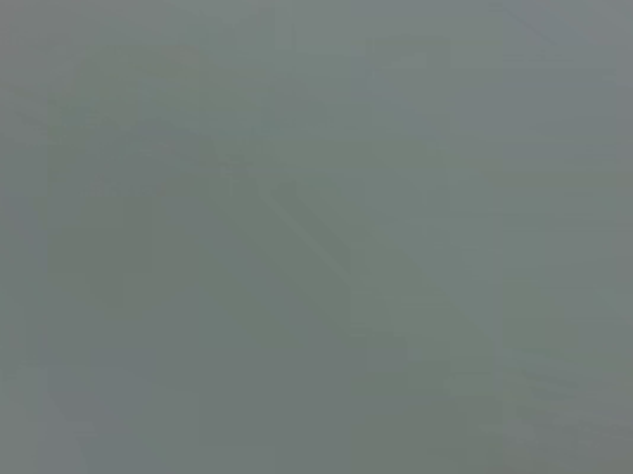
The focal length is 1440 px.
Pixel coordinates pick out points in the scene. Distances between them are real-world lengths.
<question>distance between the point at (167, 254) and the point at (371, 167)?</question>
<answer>5.0 cm</answer>
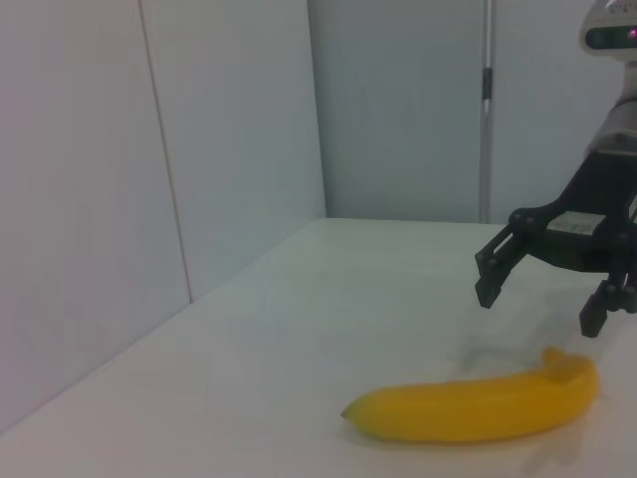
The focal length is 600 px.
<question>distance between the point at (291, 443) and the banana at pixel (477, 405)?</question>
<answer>12.8 cm</answer>
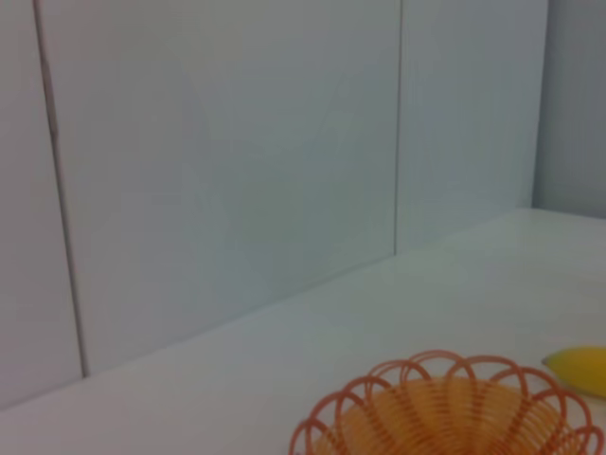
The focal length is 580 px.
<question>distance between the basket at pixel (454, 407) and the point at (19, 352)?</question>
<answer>28.9 cm</answer>
